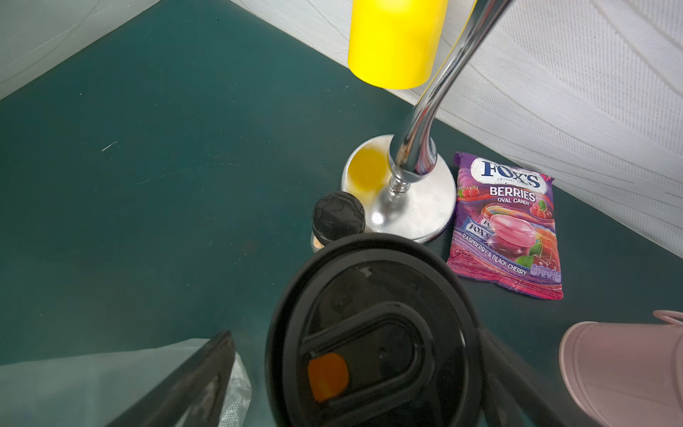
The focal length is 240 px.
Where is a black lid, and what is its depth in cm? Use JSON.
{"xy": [338, 211], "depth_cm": 19.3}
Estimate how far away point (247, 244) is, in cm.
28.4
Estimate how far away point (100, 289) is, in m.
0.26
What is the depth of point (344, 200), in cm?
19.7
